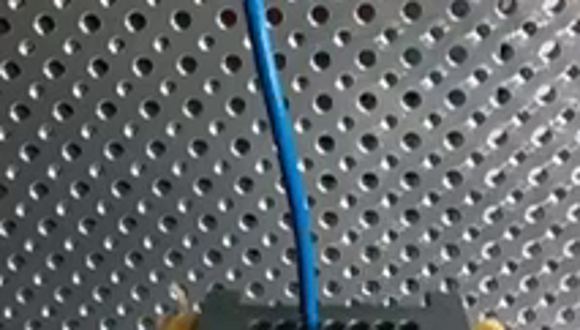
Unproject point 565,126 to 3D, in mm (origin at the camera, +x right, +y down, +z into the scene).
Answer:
(126, -17, 374)

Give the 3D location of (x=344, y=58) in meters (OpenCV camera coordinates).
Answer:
(0.024, -0.047, 0.368)

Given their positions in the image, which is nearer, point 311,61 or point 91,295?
point 311,61

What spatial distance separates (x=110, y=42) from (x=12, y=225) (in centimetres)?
11.3

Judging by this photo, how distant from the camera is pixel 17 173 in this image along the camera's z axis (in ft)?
1.328

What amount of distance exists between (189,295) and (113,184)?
2.83 inches

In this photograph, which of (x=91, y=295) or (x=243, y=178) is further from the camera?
(x=91, y=295)

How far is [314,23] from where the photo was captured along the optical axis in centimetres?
36.3

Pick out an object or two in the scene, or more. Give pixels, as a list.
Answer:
- blue cable (273, 110)

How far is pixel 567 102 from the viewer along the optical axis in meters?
0.369

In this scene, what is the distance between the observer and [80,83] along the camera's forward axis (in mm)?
381

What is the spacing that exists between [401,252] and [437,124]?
69 millimetres

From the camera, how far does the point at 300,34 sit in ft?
1.209

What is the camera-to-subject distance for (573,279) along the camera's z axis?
1.347ft

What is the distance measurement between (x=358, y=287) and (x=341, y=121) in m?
0.091

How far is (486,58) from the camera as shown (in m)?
0.364

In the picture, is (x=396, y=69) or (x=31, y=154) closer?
(x=396, y=69)

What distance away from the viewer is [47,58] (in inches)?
14.83
